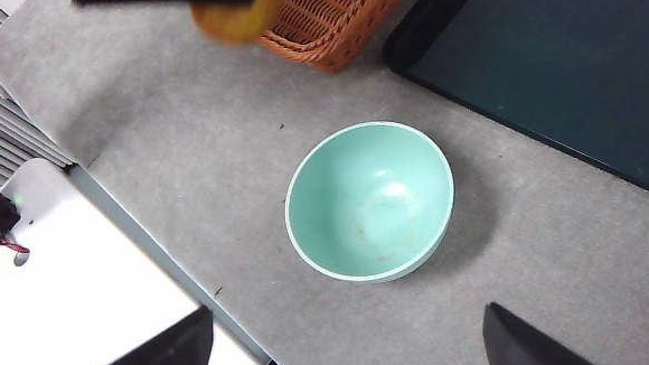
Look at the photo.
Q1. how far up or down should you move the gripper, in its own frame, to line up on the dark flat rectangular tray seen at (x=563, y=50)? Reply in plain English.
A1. The up/down move of the end effector in its own frame that lines it up with the dark flat rectangular tray is 3.7 cm up.

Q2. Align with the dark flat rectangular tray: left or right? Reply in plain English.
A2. The side of the gripper that the dark flat rectangular tray is on is the right.

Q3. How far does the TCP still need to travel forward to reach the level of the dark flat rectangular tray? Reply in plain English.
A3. The dark flat rectangular tray lies ahead of the gripper tips, along the gripper axis, by 31.3 cm.

